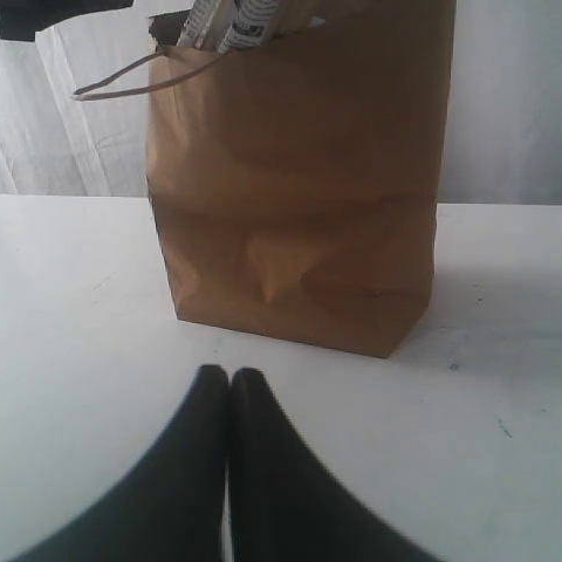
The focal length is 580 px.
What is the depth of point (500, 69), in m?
0.716
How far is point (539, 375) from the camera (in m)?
0.418
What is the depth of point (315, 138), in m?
0.415
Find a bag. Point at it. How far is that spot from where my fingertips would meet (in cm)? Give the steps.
Where the fingertips would meet: at (228, 410), depth ≈ 12.0 cm
Bag: at (295, 146), depth ≈ 42.5 cm
Forward = object depth − fingertip depth = 42.5 − 12.0 = 30.5 cm
Right of the fingertips ≈ 4.8 cm
Down from the fingertips ≈ -11.3 cm
Total distance = √(forward² + right² + down²) = √(30.5² + 4.8² + (-11.3)²) = 32.9 cm
